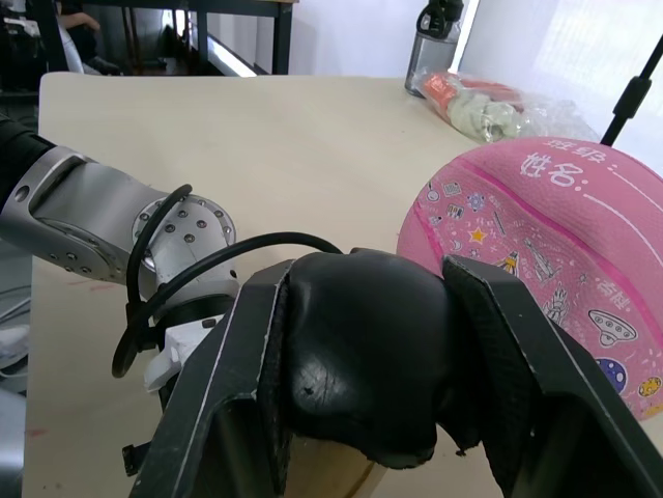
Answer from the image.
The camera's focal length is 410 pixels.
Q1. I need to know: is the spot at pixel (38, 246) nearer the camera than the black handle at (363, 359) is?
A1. No

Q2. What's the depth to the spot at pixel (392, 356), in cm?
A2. 6.6

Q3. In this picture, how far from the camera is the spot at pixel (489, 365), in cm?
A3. 6.7

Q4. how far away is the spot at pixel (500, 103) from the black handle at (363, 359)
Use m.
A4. 0.708

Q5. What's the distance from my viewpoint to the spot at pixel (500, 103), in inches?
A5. 26.1

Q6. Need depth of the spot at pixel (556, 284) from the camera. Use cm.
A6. 18.5

